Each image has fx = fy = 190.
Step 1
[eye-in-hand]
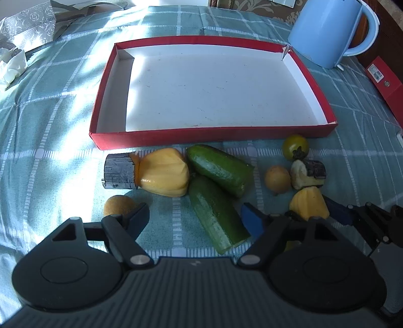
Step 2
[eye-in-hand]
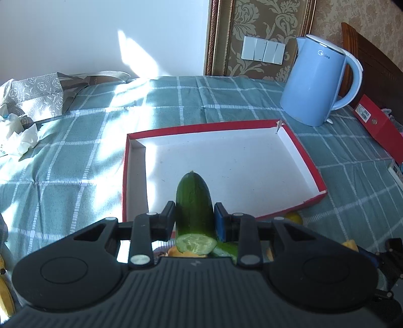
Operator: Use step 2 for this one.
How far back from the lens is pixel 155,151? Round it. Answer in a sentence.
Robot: The camera is 34 centimeters from pixel 155,151.
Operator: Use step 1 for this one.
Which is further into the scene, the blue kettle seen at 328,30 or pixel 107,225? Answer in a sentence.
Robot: The farther one is the blue kettle seen at 328,30.
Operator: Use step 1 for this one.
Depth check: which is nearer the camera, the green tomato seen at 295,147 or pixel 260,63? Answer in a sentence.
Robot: Pretty sure it's the green tomato seen at 295,147.
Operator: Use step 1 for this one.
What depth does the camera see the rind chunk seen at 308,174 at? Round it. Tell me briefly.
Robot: Approximately 18 centimeters.
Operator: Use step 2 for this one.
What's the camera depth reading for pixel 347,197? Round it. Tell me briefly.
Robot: 29 centimeters or so.
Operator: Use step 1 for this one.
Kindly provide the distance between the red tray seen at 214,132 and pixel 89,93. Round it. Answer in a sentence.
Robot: The distance is about 19 centimeters.
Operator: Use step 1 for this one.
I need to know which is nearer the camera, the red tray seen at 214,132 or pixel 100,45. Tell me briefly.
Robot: The red tray seen at 214,132.
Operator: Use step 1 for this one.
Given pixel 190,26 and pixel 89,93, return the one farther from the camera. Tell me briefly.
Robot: pixel 190,26
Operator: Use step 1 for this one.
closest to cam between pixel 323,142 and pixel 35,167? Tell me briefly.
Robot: Going with pixel 35,167.
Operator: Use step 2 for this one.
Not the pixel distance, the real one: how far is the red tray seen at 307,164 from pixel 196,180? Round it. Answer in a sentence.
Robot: They're about 25 centimeters apart.
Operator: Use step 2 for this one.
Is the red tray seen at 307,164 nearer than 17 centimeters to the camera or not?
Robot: No.
